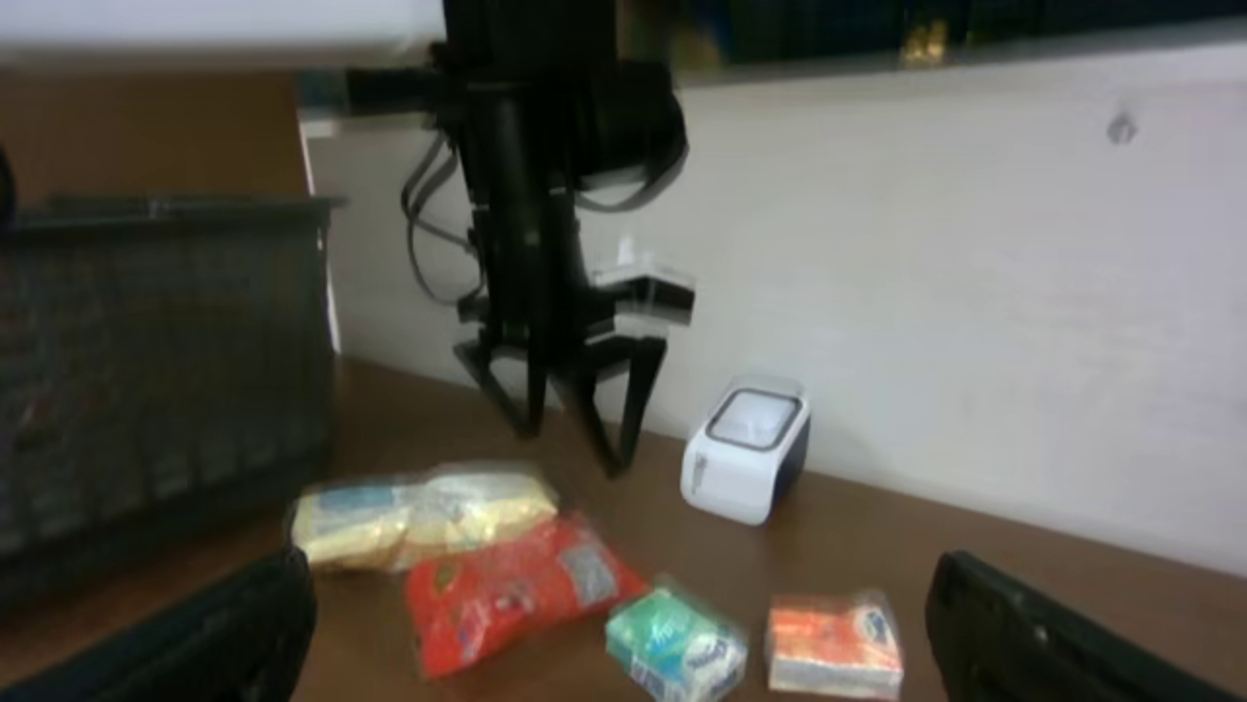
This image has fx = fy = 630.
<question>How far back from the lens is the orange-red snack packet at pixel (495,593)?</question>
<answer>It's about 41.4 cm away.</answer>
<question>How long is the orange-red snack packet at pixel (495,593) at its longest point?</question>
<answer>around 13.9 cm</answer>
